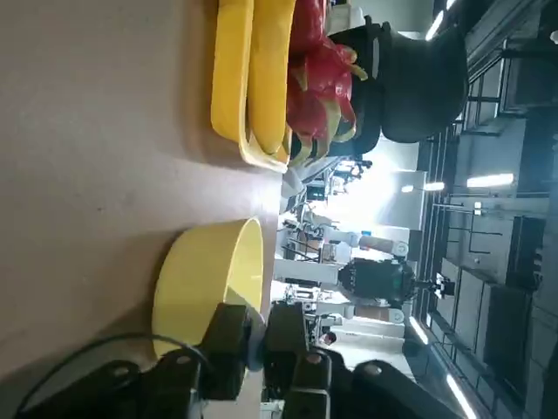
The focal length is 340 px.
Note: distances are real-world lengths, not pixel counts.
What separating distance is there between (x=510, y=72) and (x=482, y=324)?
3.817m

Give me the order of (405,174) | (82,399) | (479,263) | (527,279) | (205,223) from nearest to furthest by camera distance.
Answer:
(82,399), (205,223), (527,279), (479,263), (405,174)

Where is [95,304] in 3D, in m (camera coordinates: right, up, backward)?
(-0.083, -0.040, -0.148)

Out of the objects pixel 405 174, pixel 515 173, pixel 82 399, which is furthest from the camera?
pixel 405 174

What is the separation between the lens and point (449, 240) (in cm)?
639.0

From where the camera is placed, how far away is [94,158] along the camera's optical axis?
140 mm

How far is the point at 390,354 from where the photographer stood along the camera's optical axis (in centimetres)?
646.7

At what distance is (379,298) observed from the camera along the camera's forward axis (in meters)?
2.098

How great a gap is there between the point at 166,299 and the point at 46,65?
0.124 m

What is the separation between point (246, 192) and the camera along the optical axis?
39.2 centimetres

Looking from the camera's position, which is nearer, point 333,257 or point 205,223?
point 205,223

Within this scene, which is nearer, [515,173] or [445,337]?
[515,173]

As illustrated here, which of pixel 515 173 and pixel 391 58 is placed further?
pixel 515 173

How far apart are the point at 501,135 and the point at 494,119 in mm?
457

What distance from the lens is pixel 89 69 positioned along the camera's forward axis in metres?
0.132

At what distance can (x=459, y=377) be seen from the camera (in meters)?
5.372

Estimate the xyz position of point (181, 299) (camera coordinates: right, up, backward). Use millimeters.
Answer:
(-54, -47, -183)

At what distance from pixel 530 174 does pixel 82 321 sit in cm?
611.3

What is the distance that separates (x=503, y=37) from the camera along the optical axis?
16.009 feet

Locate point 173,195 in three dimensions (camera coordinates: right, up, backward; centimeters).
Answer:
(-6.9, 1.1, -21.3)

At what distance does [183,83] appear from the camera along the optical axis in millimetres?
212

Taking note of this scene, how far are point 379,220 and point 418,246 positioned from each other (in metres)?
0.939

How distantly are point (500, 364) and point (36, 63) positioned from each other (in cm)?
620.1
